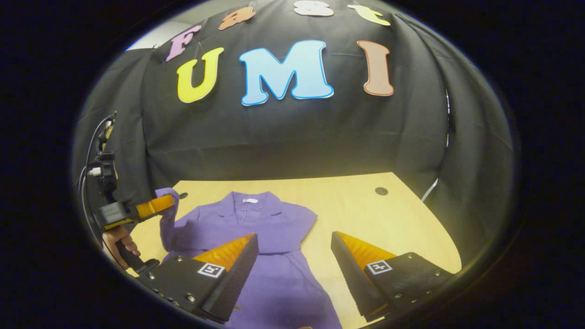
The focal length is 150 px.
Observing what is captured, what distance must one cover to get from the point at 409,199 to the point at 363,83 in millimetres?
534

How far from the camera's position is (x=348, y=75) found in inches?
17.06

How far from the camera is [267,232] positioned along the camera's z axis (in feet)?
1.12

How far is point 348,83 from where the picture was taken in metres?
0.45

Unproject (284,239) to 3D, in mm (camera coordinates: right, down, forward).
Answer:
(-19, 201, 311)

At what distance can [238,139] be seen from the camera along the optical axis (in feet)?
1.91

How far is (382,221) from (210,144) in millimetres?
753

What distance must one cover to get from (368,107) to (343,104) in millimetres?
104

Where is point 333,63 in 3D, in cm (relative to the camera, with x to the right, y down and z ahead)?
(14.9, -42.8, 41.5)

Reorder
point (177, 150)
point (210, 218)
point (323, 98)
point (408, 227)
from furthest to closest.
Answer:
point (177, 150)
point (323, 98)
point (210, 218)
point (408, 227)

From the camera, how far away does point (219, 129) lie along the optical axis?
1.879ft

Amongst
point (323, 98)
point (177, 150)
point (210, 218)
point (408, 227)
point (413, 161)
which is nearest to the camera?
point (408, 227)

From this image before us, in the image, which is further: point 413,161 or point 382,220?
point 413,161

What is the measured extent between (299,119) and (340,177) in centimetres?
32.4

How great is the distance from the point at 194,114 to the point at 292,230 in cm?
68.1

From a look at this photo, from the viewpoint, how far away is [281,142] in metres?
0.57

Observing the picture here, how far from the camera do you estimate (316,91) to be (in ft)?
1.54

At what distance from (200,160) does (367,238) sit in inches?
30.32

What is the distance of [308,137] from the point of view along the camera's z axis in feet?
1.82

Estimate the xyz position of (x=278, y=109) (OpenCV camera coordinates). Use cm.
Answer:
(-5.1, -22.9, 51.4)

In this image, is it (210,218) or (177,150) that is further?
(177,150)

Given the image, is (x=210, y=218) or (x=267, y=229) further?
(x=210, y=218)

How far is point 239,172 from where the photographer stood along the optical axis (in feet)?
2.12
